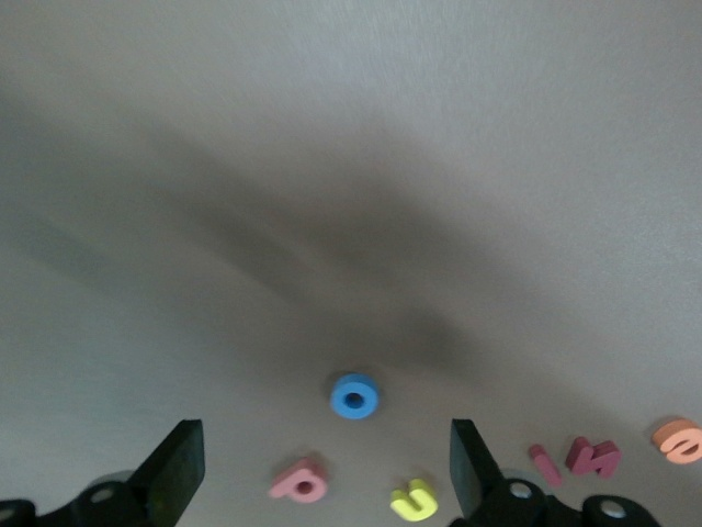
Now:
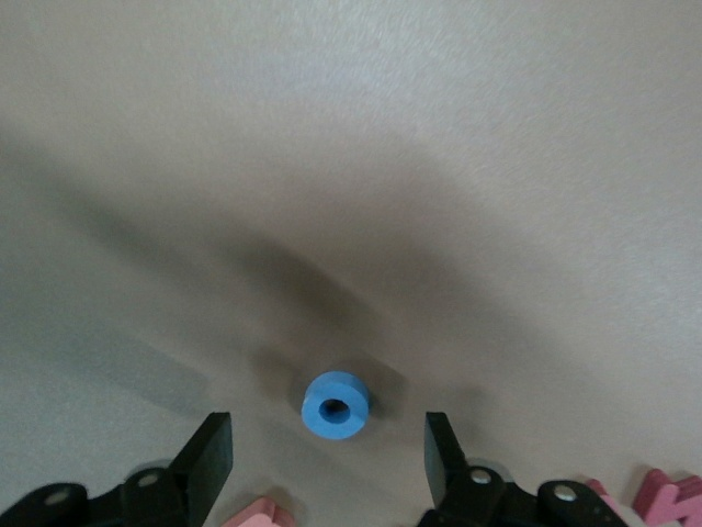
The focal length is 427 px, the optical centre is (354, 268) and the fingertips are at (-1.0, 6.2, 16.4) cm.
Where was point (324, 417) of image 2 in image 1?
[347, 405]
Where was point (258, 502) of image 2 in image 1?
[301, 461]
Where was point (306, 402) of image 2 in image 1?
[332, 395]
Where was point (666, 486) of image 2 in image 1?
[585, 448]
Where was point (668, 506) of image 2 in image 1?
[587, 461]
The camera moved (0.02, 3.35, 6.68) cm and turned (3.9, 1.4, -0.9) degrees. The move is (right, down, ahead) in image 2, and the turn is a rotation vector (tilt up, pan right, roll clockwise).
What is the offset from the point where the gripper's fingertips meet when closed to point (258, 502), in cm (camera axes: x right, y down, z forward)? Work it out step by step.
In image 1: (301, 461)
Lens distortion: small
Corrected for the turn = (301, 461) rotated by (-3.9, -1.4, 0.9) degrees = (285, 497)
Shift in x = 285 - 258 = 27 px
Pixels from centre = 285 - 354 = -69 px
Depth = (focal length * move right - pixels from centre * move ahead) / shift = (427 * 0.02 - (-69) * 6.68) / 27 = (8.54 - (-460.92)) / 27 = 469.46 / 27 = 17.4 cm
Right of the camera = (x - centre x) * depth / focal length = (258 - 354) * 17.4 / 427 = -3.9 cm
Down from the camera = (y - centre y) * depth / focal length = (502 - 268) * 17.4 / 427 = 9.5 cm
From the fingertips = (right, down, depth) - fingertips = (-3.9, 9.5, 17.4) - (-1.0, 6.2, 16.4) = (-2.9, 3.3, 1.0) cm
Between the fingers? no
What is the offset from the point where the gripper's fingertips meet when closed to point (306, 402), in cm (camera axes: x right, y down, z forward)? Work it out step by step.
In image 1: (332, 395)
Lens distortion: small
Corrected for the turn = (332, 395) rotated by (-3.9, -1.4, 0.9) degrees = (319, 427)
Shift in y = 427 - 402 = 25 px
Pixels from centre = 427 - 268 = 159 px
Depth = (focal length * move down - pixels from centre * move ahead) / shift = (427 * 3.35 - 159 * 6.68) / 25 = (1430.45 - 1062.12) / 25 = 368.33 / 25 = 14.7 cm
Right of the camera = (x - centre x) * depth / focal length = (306 - 354) * 14.7 / 427 = -1.7 cm
Down from the camera = (y - centre y) * depth / focal length = (402 - 268) * 14.7 / 427 = 4.6 cm
From the fingertips = (right, down, depth) - fingertips = (-1.7, 4.6, 14.7) - (-1.0, 6.2, 16.4) = (-0.7, -1.6, -1.7) cm
Between the fingers? maybe
